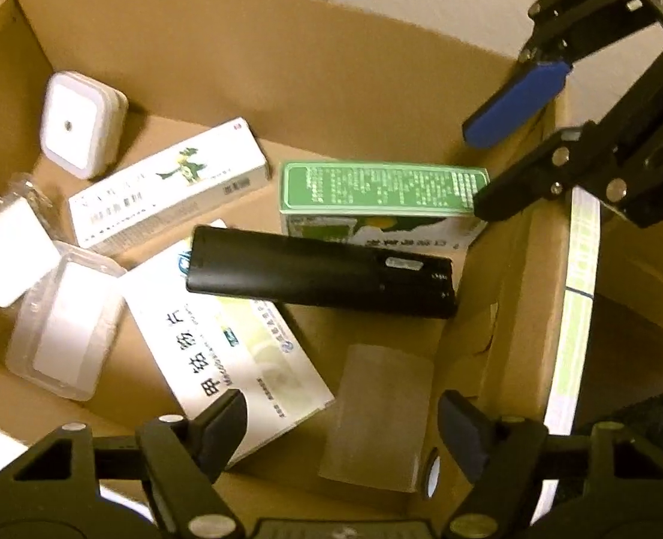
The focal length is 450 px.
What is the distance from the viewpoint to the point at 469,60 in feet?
0.610

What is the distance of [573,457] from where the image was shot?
0.083 metres

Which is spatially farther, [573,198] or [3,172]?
[3,172]

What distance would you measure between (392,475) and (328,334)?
88 mm

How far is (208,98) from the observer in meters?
0.270

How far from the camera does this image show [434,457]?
20.2 centimetres

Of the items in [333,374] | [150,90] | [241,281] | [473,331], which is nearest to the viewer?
[473,331]

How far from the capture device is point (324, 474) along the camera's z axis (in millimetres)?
204

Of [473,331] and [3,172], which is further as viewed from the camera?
[3,172]

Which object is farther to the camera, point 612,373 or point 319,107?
point 612,373

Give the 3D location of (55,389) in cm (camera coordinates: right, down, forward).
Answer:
(-16.7, 7.0, 22.5)

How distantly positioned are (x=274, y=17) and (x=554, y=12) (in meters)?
0.131

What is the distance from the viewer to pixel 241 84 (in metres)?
0.251

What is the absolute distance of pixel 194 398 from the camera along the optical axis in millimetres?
216

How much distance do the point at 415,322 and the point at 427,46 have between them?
0.155 metres

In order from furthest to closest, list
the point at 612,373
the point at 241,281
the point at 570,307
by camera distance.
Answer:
the point at 612,373 > the point at 241,281 > the point at 570,307

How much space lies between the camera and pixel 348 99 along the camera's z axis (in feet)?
0.784

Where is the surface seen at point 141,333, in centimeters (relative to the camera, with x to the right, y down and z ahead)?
(-11.4, 3.7, 24.9)

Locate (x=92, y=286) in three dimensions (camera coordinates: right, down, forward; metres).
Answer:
(-0.150, 0.009, 0.252)

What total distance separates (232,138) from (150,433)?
214mm

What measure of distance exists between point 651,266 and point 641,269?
0.112 feet

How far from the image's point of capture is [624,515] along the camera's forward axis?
0.171 feet

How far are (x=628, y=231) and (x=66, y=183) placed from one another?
41.05 inches
